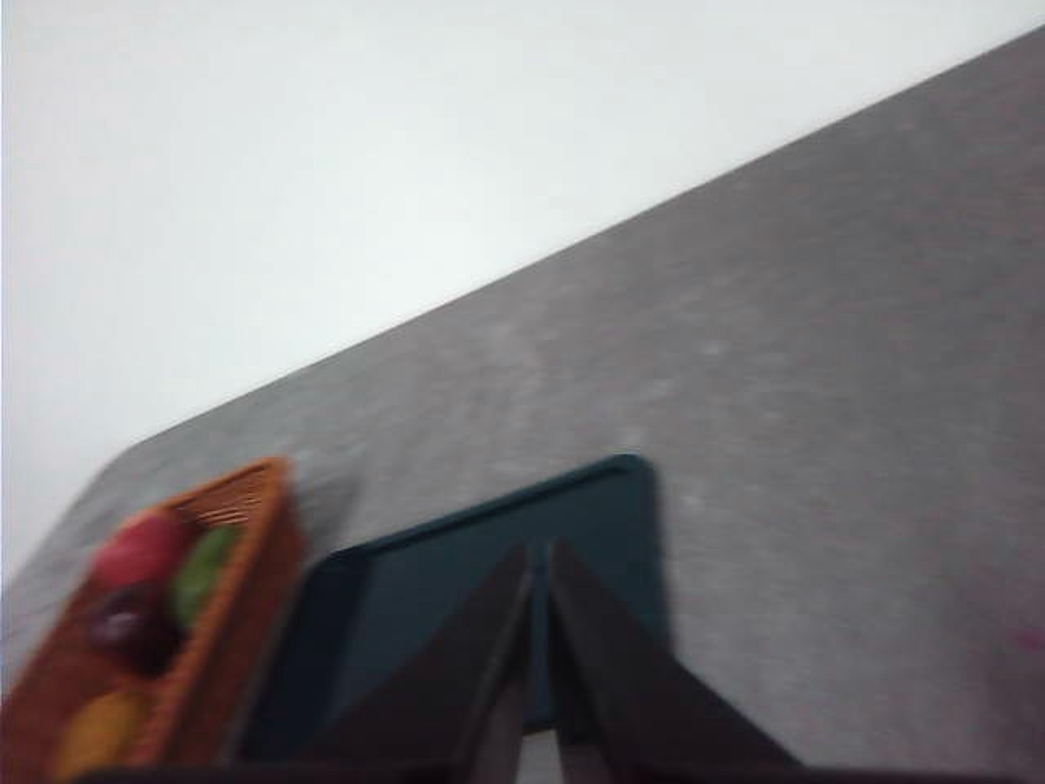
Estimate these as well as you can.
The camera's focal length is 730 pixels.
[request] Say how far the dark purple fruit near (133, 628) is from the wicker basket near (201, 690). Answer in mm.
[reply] 93 mm.
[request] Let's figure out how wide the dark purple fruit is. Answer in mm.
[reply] 58 mm.
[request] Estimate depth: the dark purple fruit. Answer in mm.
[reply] 488 mm.
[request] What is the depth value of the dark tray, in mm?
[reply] 469 mm.
